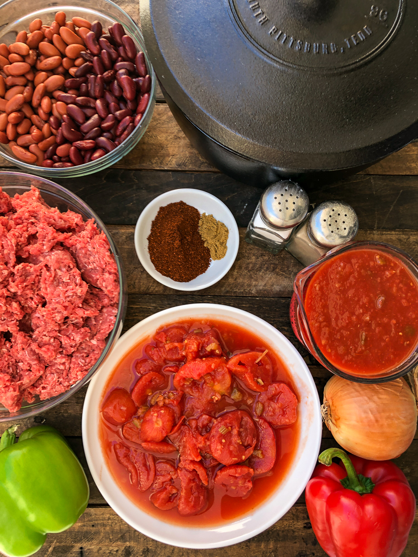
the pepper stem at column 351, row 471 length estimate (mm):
49
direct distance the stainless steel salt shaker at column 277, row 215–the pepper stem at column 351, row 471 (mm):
210
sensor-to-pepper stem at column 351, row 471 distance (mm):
367
